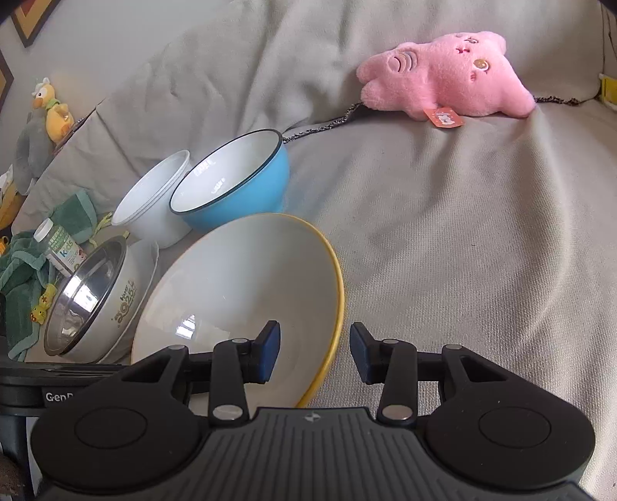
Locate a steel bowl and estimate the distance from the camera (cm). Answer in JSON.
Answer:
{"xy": [89, 297], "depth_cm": 29.9}

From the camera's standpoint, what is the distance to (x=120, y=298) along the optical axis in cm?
23.4

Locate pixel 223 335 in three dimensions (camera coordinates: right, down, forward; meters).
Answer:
(-0.059, 0.050, 0.180)

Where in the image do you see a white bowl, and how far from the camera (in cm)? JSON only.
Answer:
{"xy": [152, 204], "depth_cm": 30.0}

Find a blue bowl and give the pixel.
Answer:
(235, 185)

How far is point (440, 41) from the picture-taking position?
0.273 metres

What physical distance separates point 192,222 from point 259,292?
4.90 inches

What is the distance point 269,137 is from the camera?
11.67 inches

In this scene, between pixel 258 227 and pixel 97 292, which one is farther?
pixel 97 292

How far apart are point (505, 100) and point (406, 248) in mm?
262

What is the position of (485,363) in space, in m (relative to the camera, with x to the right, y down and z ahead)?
(0.053, 0.032, 0.073)

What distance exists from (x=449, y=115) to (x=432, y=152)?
8.1 cm

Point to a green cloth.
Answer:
(23, 270)

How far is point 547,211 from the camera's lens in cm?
16.5

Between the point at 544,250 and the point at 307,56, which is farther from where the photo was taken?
the point at 307,56

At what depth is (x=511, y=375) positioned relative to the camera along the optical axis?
0.208 feet

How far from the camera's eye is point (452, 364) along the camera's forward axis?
0.249ft

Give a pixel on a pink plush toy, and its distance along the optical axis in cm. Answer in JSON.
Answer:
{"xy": [447, 73], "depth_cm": 27.5}

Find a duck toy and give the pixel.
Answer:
(50, 112)

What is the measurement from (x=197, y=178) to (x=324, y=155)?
0.532 feet

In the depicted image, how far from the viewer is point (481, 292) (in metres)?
0.164

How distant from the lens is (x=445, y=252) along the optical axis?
194mm

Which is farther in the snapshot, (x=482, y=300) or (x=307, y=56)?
(x=307, y=56)
